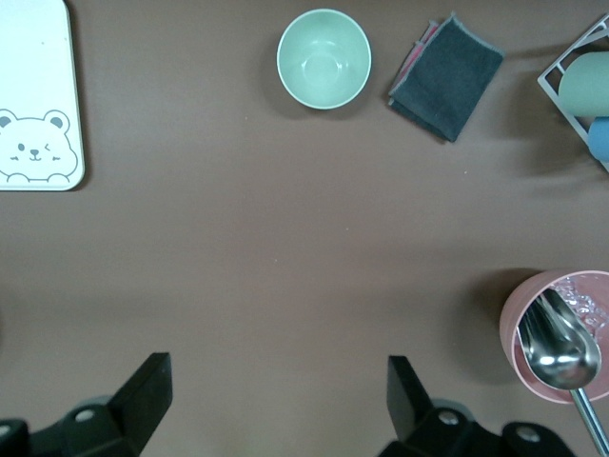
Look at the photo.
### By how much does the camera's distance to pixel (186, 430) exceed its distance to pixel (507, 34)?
about 8.5 cm

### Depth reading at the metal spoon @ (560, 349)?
about 53.2 cm

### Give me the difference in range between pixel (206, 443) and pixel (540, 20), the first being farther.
about 9.2 cm

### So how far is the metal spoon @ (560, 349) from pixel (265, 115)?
about 54.6 cm

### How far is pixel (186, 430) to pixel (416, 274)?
about 45.5 cm

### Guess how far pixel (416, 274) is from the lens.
about 57.4 cm

